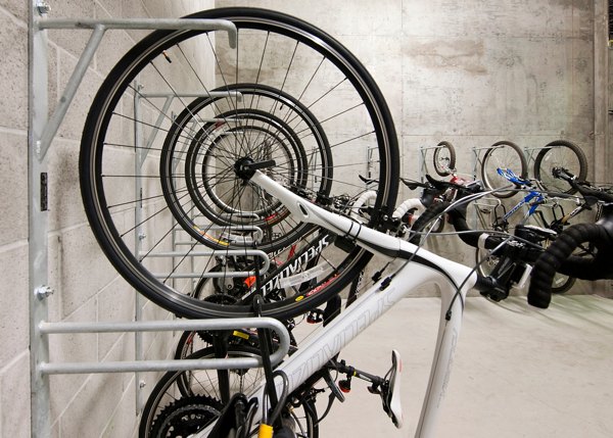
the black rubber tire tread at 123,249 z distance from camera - 137 cm
